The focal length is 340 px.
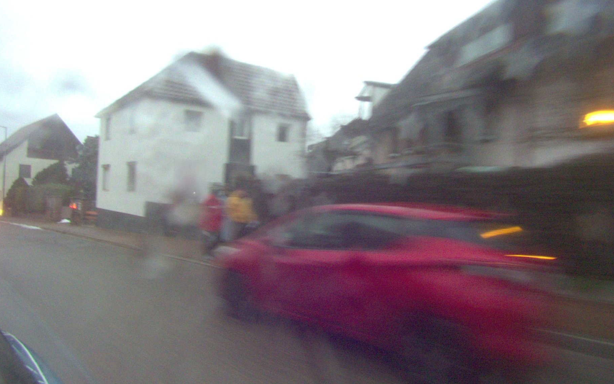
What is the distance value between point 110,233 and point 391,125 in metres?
13.6

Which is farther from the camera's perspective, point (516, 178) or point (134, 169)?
point (134, 169)

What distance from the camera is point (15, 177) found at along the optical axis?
3261 cm

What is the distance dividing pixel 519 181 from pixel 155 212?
1254 cm

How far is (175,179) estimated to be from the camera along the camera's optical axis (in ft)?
46.3

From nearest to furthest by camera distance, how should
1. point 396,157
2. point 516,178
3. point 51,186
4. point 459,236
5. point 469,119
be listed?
point 459,236 < point 516,178 < point 469,119 < point 396,157 < point 51,186

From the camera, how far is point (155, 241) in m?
12.3

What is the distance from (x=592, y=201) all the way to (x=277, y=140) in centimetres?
1301

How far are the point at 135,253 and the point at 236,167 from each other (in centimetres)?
635

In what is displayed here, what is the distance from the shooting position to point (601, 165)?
468 centimetres

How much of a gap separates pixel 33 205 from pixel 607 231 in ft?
105

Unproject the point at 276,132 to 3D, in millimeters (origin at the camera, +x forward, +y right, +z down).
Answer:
(16207, -1453, -2796)

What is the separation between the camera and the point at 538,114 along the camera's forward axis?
7.80 m

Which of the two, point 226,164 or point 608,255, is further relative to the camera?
point 226,164

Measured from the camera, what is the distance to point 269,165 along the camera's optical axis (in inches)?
630

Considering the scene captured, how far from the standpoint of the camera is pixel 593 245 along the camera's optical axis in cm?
467

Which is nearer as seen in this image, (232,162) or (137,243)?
(137,243)

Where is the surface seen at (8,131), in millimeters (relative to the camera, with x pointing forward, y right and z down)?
(30609, -27847, -5468)

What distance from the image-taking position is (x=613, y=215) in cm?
454

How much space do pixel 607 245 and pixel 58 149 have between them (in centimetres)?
4826

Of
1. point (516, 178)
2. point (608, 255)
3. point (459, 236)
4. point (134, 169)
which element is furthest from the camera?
point (134, 169)

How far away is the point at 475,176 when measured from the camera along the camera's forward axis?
560 centimetres

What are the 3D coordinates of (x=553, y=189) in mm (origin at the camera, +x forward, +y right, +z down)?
(4912, 3548, -33)
